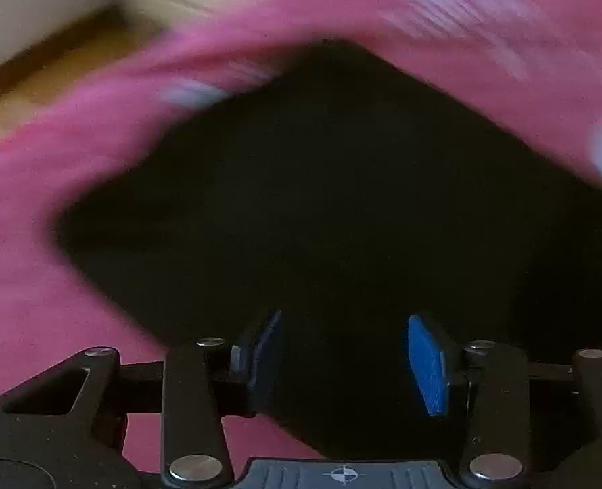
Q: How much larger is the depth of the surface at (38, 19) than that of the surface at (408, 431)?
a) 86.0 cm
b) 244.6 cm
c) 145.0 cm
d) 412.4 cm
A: a
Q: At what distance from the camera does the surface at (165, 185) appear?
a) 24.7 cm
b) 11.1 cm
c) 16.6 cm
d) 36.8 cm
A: a
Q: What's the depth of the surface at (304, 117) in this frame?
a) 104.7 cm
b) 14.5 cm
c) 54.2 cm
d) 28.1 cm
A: d
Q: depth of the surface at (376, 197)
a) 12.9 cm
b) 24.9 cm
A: b
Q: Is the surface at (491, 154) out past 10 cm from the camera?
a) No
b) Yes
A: b
